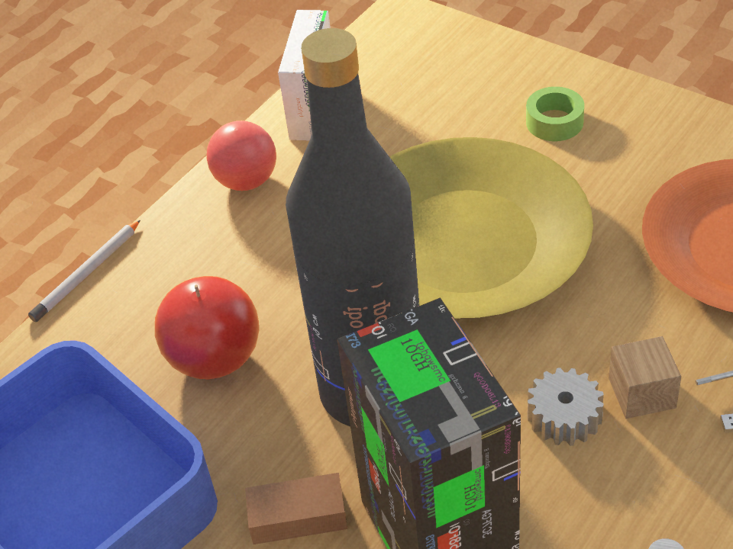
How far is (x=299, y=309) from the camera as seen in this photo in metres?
0.97

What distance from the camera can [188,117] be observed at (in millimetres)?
2353

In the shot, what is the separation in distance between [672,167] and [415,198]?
20.9 cm

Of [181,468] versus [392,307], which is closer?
[392,307]

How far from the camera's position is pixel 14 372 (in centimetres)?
87.8

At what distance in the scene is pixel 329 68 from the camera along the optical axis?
0.69 meters

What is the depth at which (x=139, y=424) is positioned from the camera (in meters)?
0.90

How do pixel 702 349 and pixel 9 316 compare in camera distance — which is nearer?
pixel 702 349

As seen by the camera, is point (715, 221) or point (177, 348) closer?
point (177, 348)

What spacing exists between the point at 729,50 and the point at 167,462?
1760mm

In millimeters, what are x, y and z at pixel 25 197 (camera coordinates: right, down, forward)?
(-592, -133, 2241)

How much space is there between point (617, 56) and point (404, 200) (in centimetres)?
170.1

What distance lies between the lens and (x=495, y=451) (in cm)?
69.5

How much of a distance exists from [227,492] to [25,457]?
0.483 ft

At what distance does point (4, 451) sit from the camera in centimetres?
90.0

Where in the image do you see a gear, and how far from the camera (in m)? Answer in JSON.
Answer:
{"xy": [565, 406], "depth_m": 0.866}

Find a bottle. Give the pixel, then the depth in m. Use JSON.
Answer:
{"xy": [347, 216], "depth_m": 0.748}

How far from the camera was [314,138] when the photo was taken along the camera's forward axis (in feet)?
2.41

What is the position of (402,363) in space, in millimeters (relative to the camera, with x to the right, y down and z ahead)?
(20, 49, 711)
